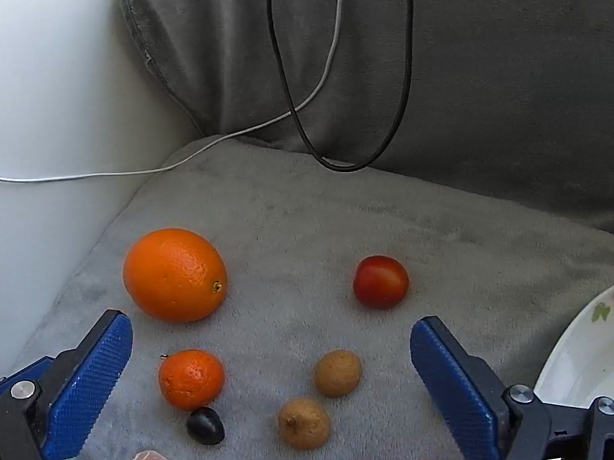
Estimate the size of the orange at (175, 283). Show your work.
Actual size ≈ 6.2 cm
Endpoints: (175, 228), (175, 322)
Size in the image = 322 − 228 = 94 px
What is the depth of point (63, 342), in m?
0.266
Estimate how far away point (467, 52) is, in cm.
16.8
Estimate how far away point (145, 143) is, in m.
0.363
